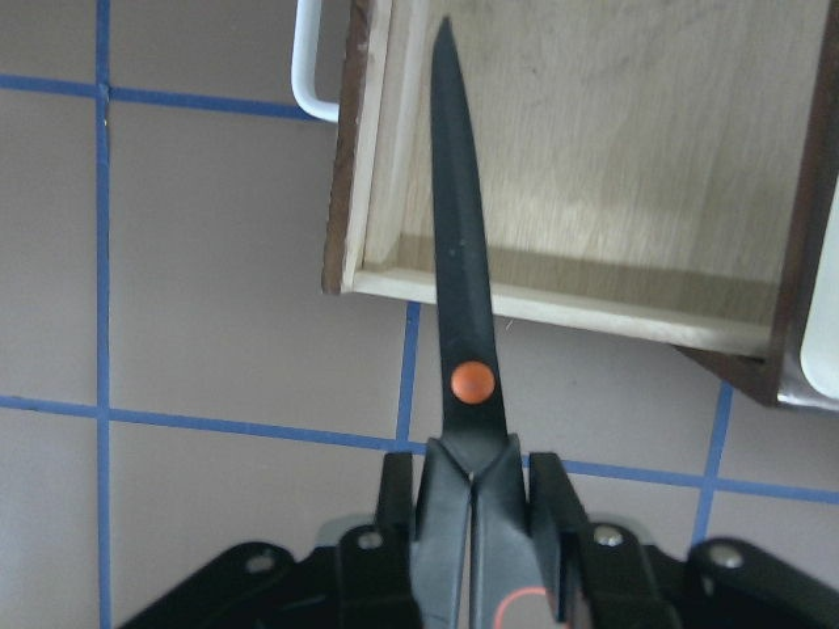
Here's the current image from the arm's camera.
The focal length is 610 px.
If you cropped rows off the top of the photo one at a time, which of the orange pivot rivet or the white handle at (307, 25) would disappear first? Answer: the white handle
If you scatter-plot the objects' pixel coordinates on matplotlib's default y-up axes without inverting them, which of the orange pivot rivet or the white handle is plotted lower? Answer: the white handle
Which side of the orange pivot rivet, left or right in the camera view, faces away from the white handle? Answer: right
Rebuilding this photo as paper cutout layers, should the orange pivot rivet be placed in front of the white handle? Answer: yes
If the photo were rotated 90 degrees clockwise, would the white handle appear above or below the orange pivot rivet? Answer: above
